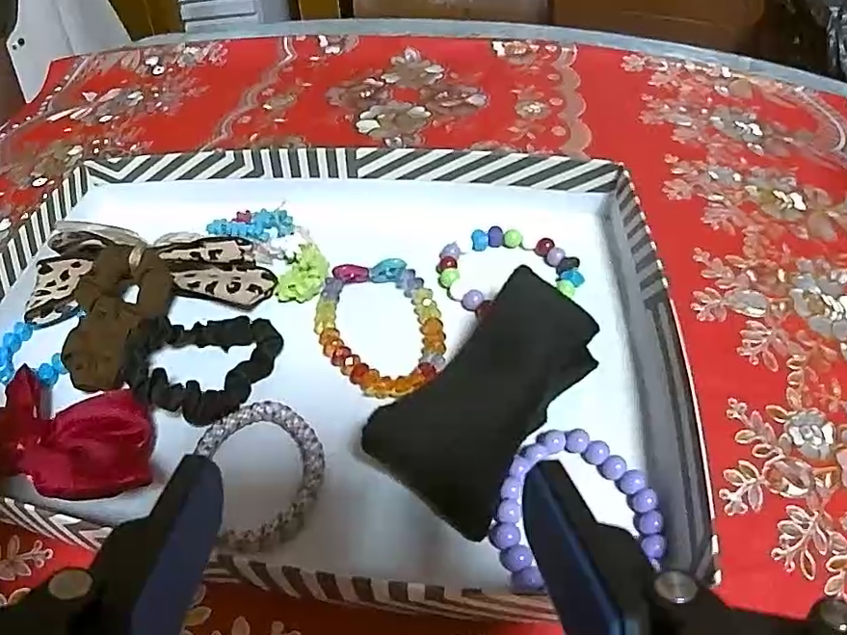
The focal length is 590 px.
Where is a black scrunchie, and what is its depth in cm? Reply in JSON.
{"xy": [149, 384], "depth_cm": 23.5}
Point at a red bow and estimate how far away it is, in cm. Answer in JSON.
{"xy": [91, 449], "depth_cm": 20.6}
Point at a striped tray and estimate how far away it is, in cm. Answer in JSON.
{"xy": [642, 331], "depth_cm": 23.9}
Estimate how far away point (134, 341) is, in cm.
24.9
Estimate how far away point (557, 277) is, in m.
0.280
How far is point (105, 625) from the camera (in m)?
0.066
